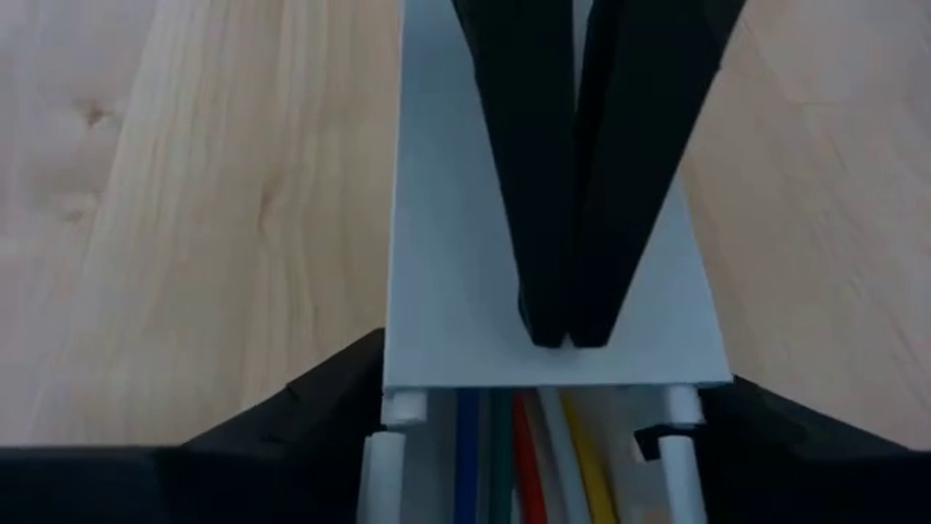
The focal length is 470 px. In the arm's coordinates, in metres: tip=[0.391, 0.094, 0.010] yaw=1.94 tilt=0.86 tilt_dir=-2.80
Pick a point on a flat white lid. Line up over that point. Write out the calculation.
Flat white lid: at (480, 219)
Going straight down, the gripper lands at: (512, 348)
Error right in the picture ≈ -0.009 m
Error up in the picture ≈ 0.011 m
Picture right, in the arm's axes = (cos(yaw), sin(yaw)) = (cos(1.94), sin(1.94)) = (-0.361, 0.933)
Picture up, in the arm's axes = (-sin(yaw), cos(yaw)) = (-0.933, -0.361)
Move = error right * picture right + error up * picture up = -0.009 * (-0.361, 0.933) + 0.011 * (-0.933, -0.361) = (-0.007, -0.012) m
New position = tip + move = (0.391, 0.094) + (-0.007, -0.012) = (0.384, 0.082) m
Distance to move = sqrt((-0.007)^2 + (-0.012)^2) = 0.014 m
Already lined up (within 0.02 m)? 0.014 < 0.02, so yes
